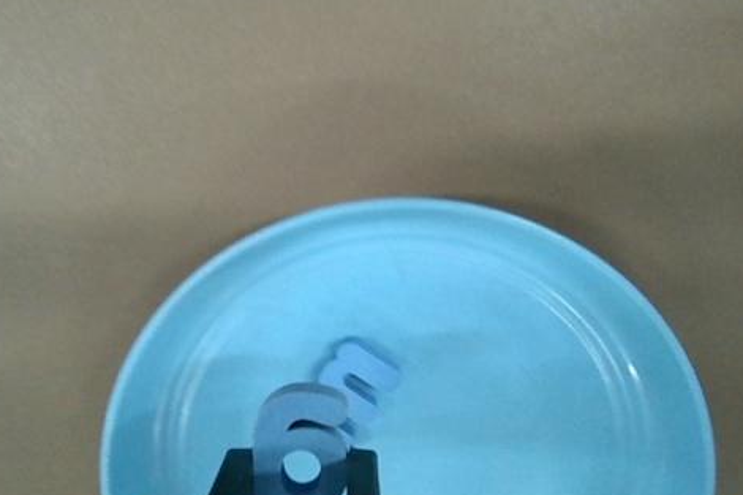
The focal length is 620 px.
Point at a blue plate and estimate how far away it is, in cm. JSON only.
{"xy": [546, 419], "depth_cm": 21.0}
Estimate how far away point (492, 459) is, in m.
0.215
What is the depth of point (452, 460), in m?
0.216
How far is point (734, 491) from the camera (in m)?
0.220
